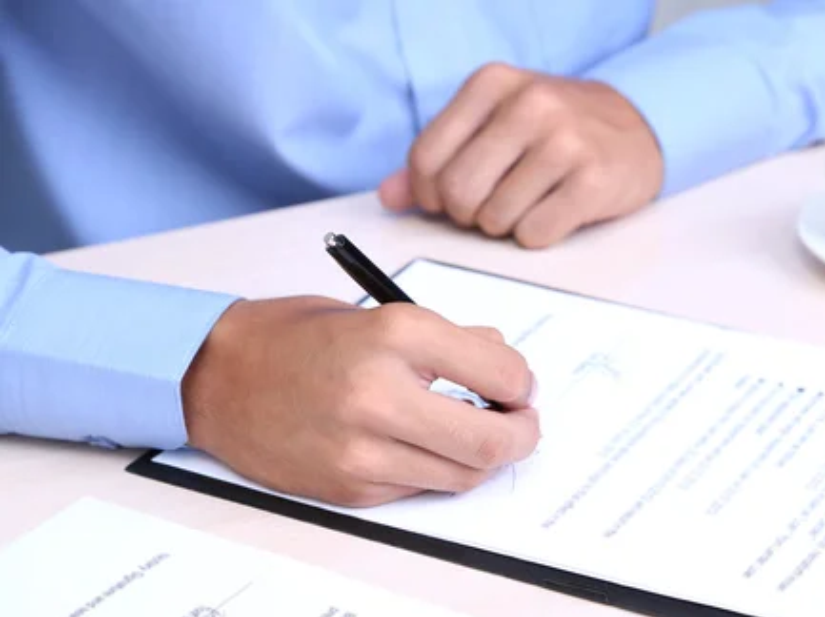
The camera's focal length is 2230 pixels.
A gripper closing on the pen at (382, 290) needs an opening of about 0.4 inches.
